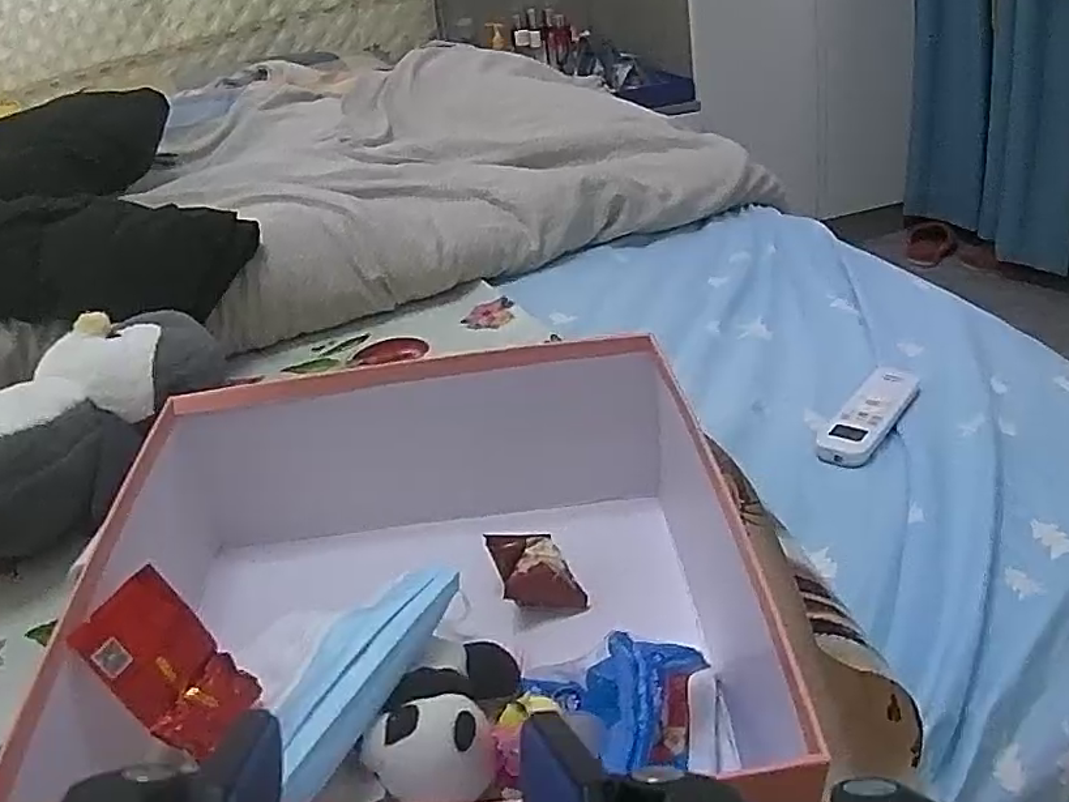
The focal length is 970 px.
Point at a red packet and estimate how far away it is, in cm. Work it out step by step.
Pixel: (146, 644)
Edge pixels: (125, 705), (208, 631)
Apparent size = sqrt((208 - 125)**2 + (705 - 631)**2) = 111 px
True size ~ 5.4 cm
Depth = focal length * true size / apparent size = 970 * 5.4 / 111 = 47.2 cm
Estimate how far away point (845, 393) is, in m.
0.695
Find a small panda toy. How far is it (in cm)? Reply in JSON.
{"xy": [430, 751], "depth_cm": 41.0}
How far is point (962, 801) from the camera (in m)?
0.394
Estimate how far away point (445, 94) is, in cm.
131.0
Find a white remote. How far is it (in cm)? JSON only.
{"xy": [879, 402], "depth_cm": 66.0}
